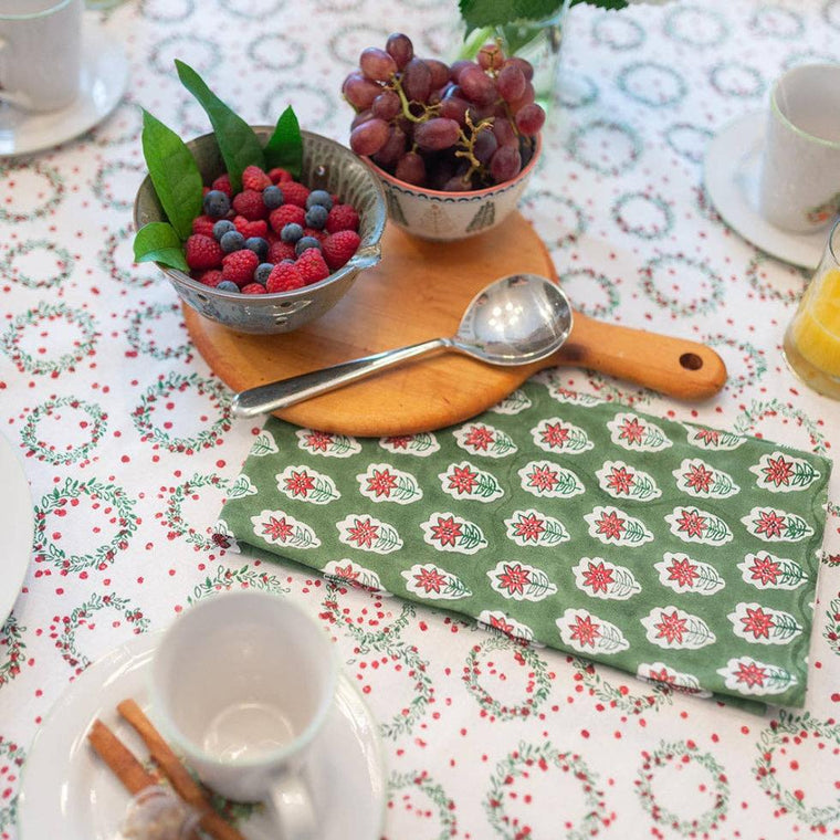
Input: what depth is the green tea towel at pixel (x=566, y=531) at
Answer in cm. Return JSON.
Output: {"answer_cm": 82.1}
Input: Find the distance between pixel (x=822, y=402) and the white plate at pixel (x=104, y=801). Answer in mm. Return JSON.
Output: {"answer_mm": 483}
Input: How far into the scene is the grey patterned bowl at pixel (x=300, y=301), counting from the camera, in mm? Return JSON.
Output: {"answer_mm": 831}
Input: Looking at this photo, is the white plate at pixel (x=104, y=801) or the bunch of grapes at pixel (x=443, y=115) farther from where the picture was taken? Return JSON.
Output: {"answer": "bunch of grapes"}
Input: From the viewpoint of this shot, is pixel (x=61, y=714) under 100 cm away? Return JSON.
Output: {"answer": true}
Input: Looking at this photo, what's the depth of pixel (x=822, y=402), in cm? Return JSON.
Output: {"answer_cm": 90.5}
